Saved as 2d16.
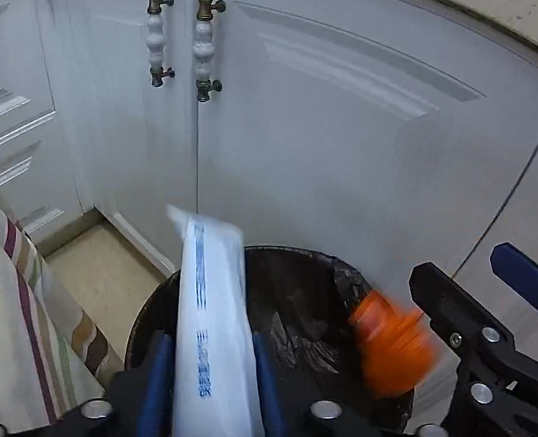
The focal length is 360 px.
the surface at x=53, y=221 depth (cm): 78.2
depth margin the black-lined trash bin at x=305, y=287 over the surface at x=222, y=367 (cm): 30.7
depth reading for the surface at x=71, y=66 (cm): 56.3
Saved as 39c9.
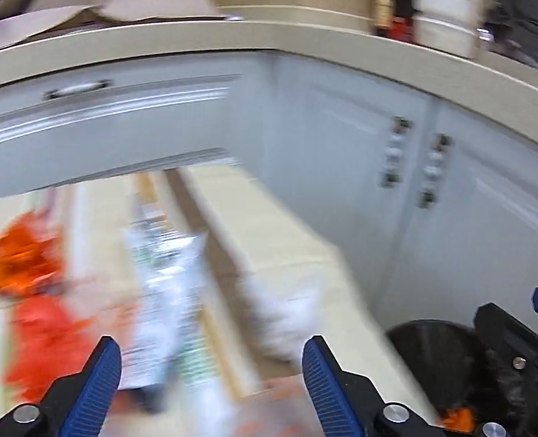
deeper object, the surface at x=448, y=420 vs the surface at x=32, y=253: surface at x=448, y=420
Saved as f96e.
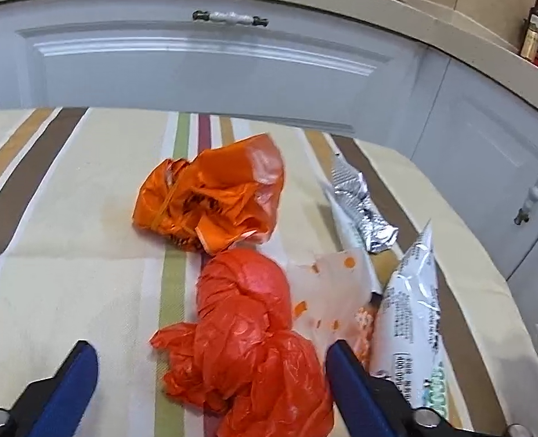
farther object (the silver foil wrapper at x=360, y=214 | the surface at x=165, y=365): silver foil wrapper at x=360, y=214
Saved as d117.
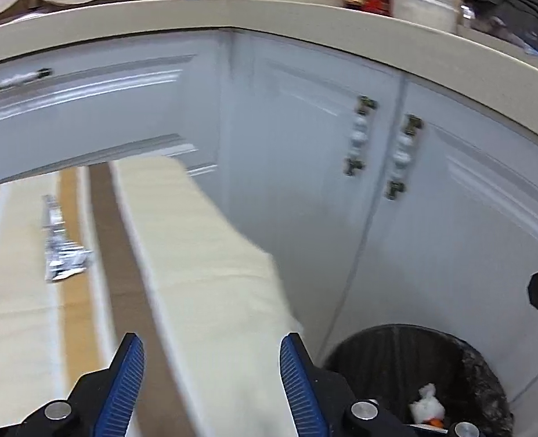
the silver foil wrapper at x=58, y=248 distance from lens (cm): 22.5
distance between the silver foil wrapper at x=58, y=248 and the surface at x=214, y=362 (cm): 14.2
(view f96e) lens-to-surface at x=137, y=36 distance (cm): 48.3
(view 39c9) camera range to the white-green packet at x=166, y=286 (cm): 21.4
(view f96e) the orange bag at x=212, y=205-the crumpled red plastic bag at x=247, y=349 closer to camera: crumpled red plastic bag
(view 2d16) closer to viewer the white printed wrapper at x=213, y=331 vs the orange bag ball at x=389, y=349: white printed wrapper
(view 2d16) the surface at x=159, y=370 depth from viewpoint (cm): 9.0
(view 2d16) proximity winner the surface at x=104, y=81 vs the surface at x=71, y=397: surface at x=71, y=397
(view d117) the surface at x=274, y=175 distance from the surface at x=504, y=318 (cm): 48.5
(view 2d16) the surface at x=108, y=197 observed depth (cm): 76.5
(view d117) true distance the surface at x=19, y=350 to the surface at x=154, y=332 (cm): 8.7
